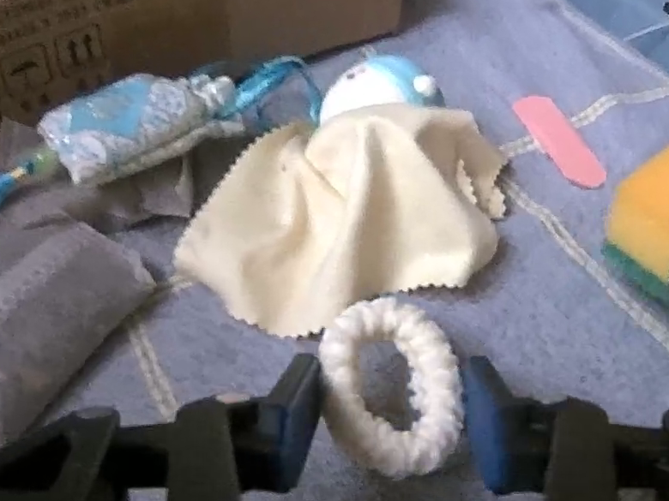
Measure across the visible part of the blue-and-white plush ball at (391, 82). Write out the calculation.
Actual span ≈ 4.0 cm
Opposite edges: (325, 94), (431, 76)
Span in the image = √((431 - 325)² + (94 - 76)²) = 108 px
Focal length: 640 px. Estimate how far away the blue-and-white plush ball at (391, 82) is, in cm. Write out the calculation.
Depth = focal length × actual span / span in the image = 640 × 4.0 / 108 = 23.7 cm
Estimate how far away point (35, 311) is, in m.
0.17
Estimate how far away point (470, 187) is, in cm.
22.6
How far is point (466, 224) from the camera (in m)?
0.21
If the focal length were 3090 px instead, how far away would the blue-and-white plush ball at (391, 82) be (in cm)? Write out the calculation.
Depth = focal length × actual span / span in the image = 3090 × 4.0 / 108 = 114.4 cm
